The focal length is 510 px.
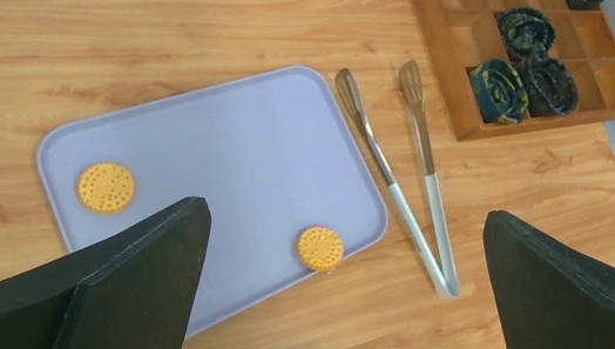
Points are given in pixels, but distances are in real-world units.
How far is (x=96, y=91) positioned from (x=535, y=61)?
54.2 cm

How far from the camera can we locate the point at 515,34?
0.67 meters

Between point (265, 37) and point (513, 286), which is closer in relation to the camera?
point (513, 286)

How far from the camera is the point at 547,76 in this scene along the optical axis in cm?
66.2

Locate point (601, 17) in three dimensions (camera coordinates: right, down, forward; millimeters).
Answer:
(480, -257, 777)

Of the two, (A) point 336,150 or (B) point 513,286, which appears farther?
(A) point 336,150

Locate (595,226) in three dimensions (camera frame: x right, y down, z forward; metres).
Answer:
(0.414, 0.074, 0.697)

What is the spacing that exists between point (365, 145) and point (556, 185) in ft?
1.00

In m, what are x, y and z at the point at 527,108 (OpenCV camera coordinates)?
(0.290, -0.086, 0.641)

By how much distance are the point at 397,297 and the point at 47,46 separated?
439 millimetres

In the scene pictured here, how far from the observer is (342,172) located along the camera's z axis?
574mm

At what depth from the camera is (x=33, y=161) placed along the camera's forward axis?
0.47 metres

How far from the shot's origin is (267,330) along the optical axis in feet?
1.64

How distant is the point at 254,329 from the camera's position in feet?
1.62

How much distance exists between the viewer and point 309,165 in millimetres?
561

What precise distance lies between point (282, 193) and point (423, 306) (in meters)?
0.20

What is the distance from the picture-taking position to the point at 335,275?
539 millimetres

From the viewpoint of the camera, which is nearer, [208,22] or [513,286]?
[513,286]

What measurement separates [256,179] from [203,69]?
134 mm

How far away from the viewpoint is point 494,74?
627 millimetres

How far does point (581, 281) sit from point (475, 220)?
564 millimetres

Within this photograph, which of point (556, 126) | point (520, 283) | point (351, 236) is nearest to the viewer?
point (520, 283)

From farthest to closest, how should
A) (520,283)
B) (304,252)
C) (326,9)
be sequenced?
(326,9)
(304,252)
(520,283)
